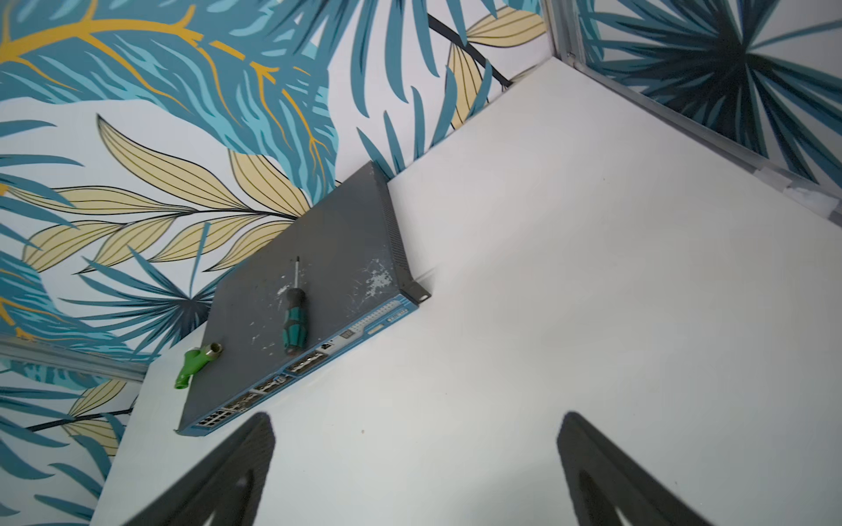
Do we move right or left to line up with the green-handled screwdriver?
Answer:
Left.
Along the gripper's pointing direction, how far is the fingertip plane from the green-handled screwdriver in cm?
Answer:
Around 26.3 centimetres.
